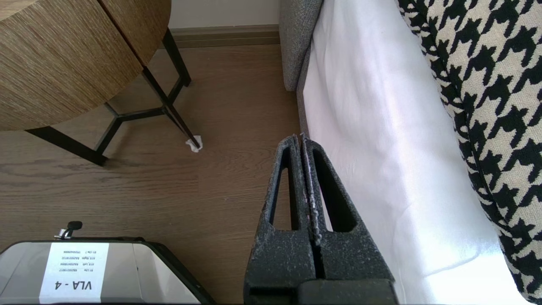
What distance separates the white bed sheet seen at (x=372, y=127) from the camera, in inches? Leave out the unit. 9.8
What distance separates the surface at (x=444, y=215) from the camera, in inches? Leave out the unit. 7.8
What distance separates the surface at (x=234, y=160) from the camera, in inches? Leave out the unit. 31.1
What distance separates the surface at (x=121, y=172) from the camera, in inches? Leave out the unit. 30.9
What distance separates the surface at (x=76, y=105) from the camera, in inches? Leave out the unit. 13.5
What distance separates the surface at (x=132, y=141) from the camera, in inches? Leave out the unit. 31.6
